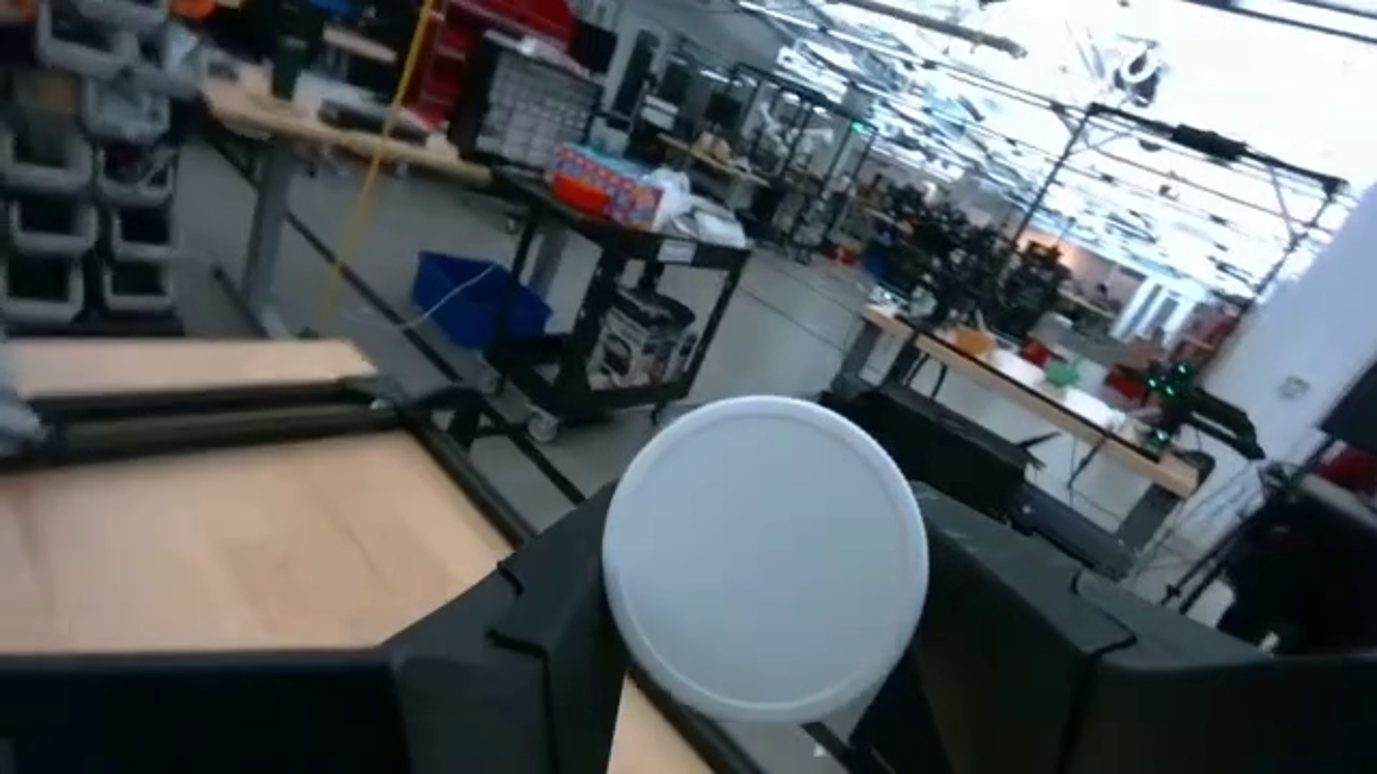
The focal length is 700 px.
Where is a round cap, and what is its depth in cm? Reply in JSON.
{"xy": [762, 538], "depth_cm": 8.2}
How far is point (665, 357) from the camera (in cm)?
277.6
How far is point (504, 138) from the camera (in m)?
2.50
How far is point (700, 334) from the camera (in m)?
2.90
